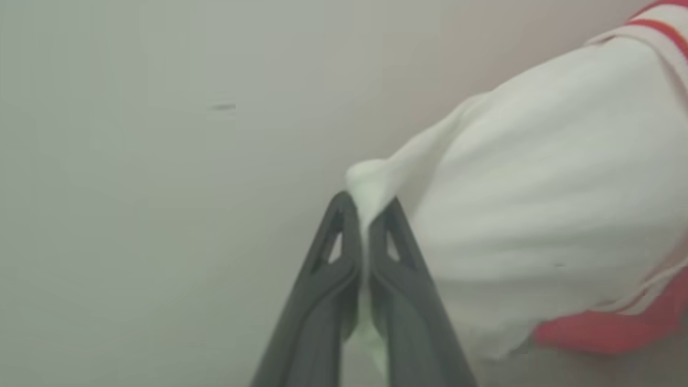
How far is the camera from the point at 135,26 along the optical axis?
0.254 m

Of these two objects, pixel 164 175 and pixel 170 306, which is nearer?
pixel 164 175

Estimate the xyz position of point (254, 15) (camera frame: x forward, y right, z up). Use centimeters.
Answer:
(25.3, -5.1, 10.1)

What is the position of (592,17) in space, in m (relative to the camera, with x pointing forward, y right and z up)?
(0.259, 0.155, 0.110)

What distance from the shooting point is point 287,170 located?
11.81 inches

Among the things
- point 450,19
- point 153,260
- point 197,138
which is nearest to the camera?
point 450,19

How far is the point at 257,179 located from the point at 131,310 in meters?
0.149

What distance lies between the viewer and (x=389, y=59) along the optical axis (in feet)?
0.879

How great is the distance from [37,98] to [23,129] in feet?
0.077

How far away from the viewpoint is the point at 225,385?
1.290 ft

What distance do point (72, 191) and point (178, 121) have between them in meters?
0.088

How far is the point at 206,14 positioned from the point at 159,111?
0.220ft

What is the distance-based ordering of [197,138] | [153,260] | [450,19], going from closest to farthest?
1. [450,19]
2. [197,138]
3. [153,260]

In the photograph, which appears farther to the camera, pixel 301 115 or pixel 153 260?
pixel 153 260

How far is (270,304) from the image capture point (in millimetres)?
353

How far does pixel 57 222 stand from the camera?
0.311 metres

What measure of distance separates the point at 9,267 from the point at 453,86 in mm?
331

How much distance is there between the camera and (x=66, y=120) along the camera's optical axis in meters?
0.278

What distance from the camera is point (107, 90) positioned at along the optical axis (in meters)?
0.270

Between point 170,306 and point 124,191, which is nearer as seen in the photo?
point 124,191

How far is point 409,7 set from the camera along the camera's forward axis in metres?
0.254

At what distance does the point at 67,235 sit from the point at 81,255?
18 mm

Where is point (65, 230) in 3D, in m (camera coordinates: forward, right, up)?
(0.314, -0.188, -0.025)
